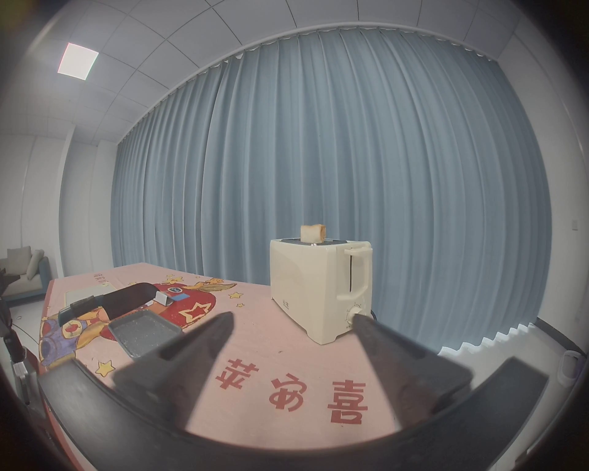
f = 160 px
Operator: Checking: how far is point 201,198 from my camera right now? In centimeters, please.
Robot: From the lens, point 201,198 is about 112.8 centimeters away.
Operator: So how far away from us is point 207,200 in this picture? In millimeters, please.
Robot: Seen from the camera, point 207,200 lies at a depth of 1126 millimeters.
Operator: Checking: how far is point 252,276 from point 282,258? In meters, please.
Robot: The real-world distance between point 252,276 and point 282,258 is approximately 0.828 meters.
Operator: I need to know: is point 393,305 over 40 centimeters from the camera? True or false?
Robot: True
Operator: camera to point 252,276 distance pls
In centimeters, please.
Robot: Measured from the camera, point 252,276 is 106.9 centimeters away.
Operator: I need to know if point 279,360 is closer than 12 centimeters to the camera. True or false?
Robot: False
